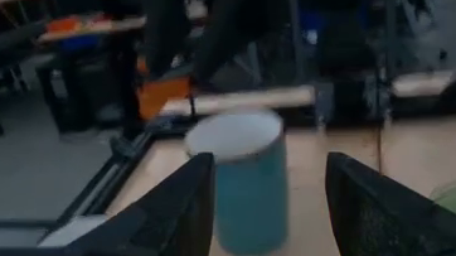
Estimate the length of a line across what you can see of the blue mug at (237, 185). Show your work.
Physical size ≈ 13.9 cm
Edges: (232, 111), (243, 254)
Apparent size = √((243 − 232)² + (254 − 111)²) = 143 px
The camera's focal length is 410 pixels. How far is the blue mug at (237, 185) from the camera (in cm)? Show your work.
Distance = focal length × physical size ÷ apparent size = 410 × 13.9 ÷ 143 = 39.9 cm
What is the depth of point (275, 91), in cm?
86.8
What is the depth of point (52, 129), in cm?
329.0
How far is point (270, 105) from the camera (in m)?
0.803
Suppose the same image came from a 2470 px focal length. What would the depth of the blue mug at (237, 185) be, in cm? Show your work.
Distance = focal length × physical size ÷ apparent size = 2470 × 13.9 ÷ 143 = 240.1 cm
